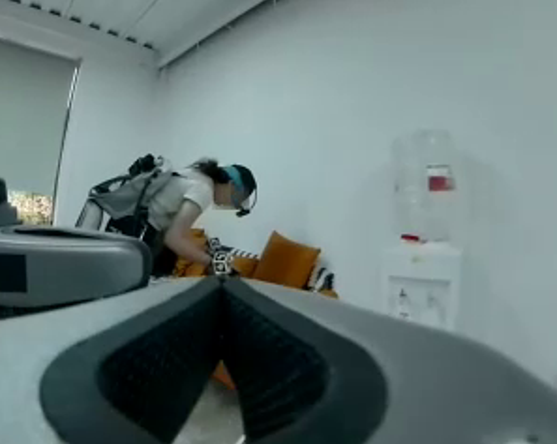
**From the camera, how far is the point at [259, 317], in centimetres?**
9.2cm

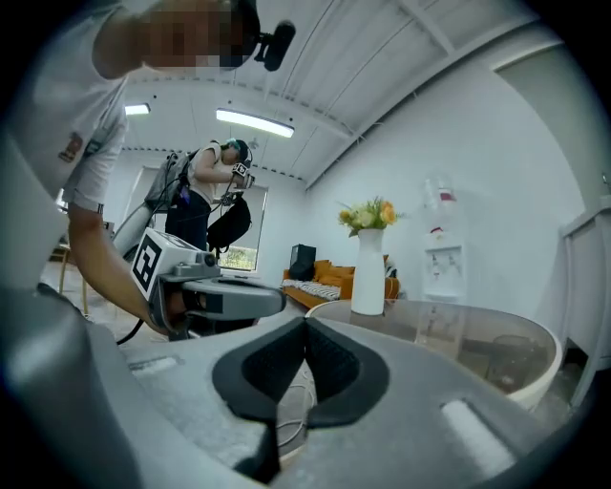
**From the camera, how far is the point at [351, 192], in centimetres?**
215.5cm

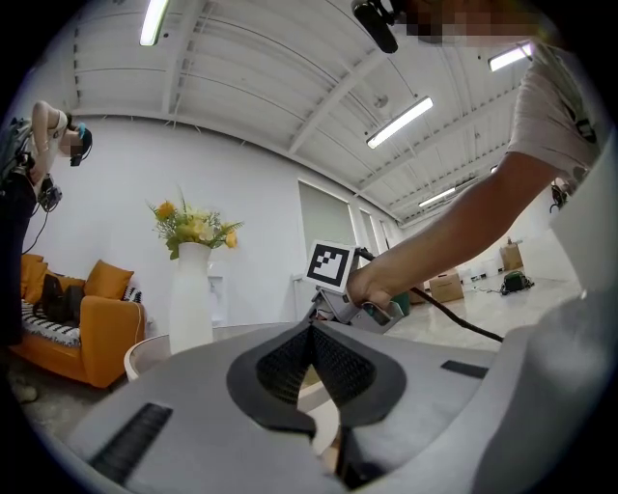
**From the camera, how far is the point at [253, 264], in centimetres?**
141.3cm

